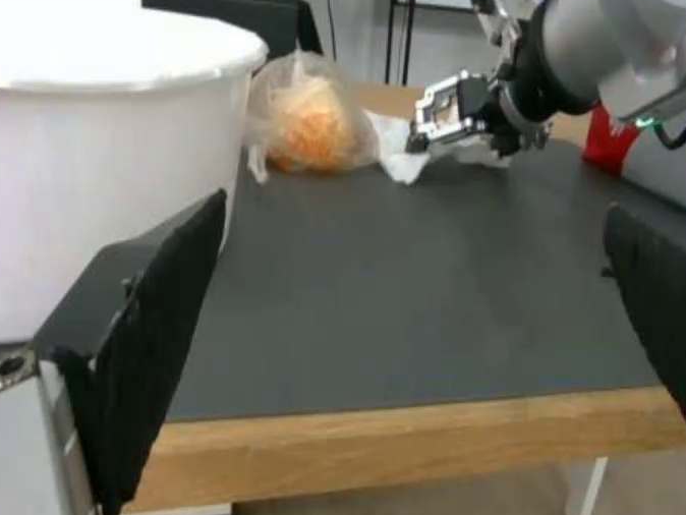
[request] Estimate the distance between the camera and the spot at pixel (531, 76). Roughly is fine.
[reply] 36 centimeters
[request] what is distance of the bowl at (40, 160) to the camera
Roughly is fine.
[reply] 20 centimeters
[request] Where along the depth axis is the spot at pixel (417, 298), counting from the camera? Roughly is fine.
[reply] 30 centimeters
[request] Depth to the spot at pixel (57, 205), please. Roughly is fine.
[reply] 21 centimeters
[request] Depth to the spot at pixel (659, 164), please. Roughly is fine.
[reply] 45 centimeters
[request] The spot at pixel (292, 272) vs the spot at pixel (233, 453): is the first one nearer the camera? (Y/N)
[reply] N
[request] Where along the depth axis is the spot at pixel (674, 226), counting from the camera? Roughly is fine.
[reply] 42 centimeters
